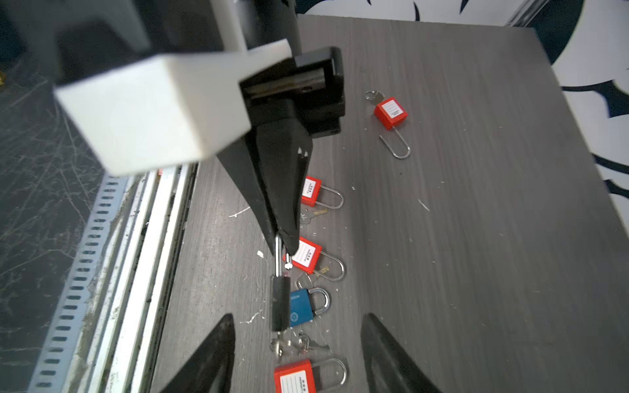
With the gripper as reference, the padlocks @ (308, 255) sits to the right.
In the pointing direction, the distance still to close between the jaws and the black lock @ (280, 302) is 1 in.
With the gripper as reference, the black lock @ (280, 302) sits to the left.
